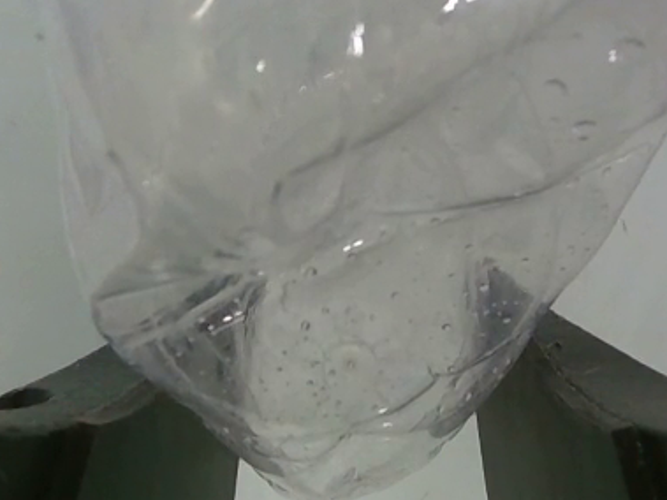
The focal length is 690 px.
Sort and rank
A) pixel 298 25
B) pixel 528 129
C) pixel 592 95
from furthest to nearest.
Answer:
pixel 592 95 > pixel 528 129 > pixel 298 25

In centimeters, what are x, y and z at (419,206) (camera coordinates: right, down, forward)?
(4.5, -2.3, 35.6)

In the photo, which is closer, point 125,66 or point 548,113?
point 125,66

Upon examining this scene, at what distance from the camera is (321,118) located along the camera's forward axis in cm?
34.4

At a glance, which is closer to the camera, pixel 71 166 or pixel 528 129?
pixel 71 166

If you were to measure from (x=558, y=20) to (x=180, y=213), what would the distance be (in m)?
0.265

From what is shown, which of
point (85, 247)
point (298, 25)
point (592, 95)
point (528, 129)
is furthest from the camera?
point (592, 95)

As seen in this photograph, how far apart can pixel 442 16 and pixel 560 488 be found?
33.4cm

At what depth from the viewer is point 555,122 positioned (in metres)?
0.409

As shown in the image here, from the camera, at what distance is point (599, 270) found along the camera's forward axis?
17.47 inches

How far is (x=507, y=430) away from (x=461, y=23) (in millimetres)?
316

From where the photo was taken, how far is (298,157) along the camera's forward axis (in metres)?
0.339

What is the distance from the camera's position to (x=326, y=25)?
35.0cm

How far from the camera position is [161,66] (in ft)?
1.095

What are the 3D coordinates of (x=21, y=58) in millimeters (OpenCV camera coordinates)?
(-148, -91, 327)

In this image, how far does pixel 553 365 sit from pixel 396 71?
0.292 meters

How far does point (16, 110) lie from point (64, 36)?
4.3 centimetres

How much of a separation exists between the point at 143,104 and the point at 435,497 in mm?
241

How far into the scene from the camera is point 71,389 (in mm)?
82

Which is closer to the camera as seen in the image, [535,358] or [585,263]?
[535,358]

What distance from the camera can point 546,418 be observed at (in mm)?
80

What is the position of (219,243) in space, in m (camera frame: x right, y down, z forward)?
(-0.054, -0.003, 0.330)

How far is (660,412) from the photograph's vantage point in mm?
68
